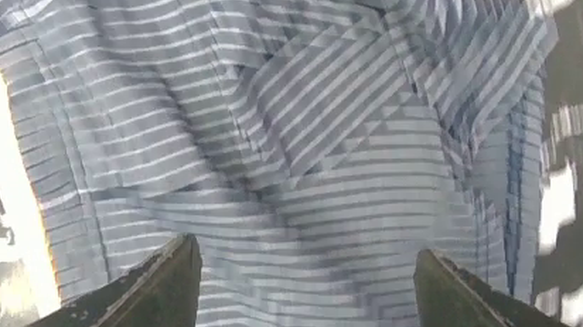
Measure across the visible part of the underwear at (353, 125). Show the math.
Physical span ≈ 24.4 cm
Edges: (14, 125), (542, 125)
Apparent span = 542 - 14 = 528 px
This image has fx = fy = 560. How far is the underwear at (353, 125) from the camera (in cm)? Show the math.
Depth = focal length × physical span / apparent span = 560 × 24.4 / 528 = 25.9 cm
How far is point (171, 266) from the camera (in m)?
0.124
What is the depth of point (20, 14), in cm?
24.2
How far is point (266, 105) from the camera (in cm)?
25.4
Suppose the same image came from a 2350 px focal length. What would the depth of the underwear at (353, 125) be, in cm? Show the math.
Depth = focal length × physical span / apparent span = 2350 × 24.4 / 528 = 108.6 cm
